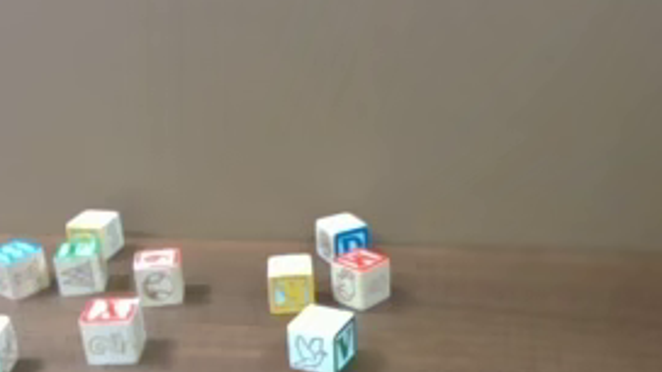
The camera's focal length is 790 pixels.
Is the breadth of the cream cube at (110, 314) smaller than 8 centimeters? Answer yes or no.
Yes

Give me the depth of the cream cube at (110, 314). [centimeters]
47.3 centimeters

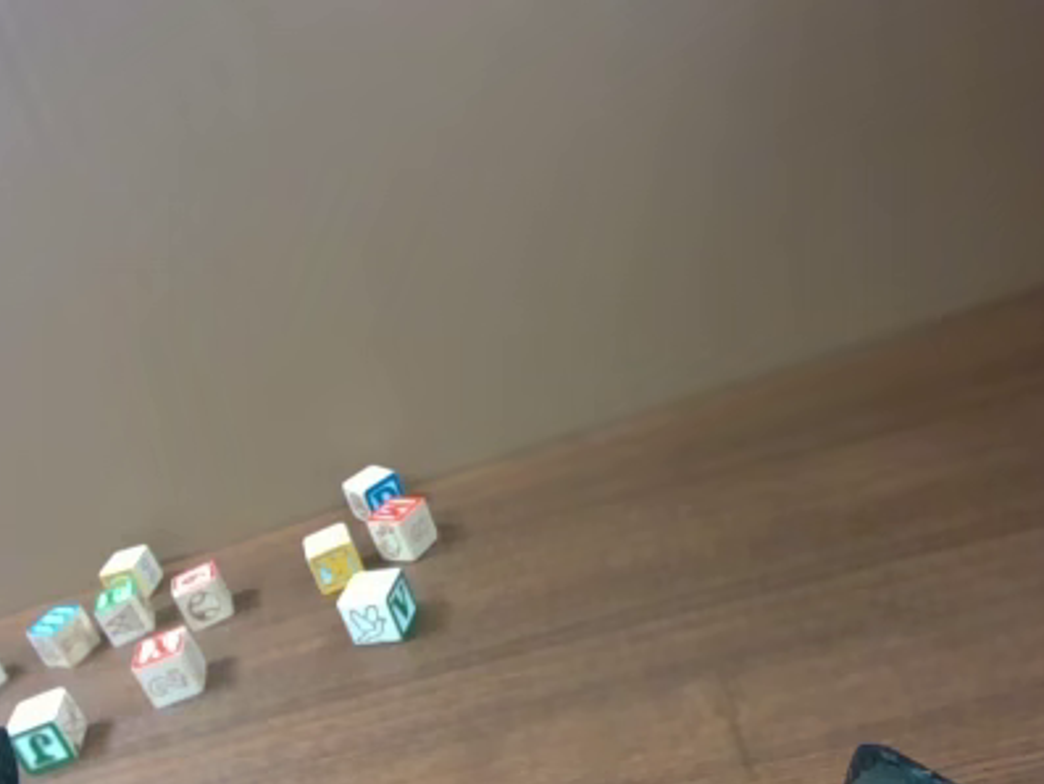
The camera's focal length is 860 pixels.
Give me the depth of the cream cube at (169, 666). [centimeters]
48.2 centimeters

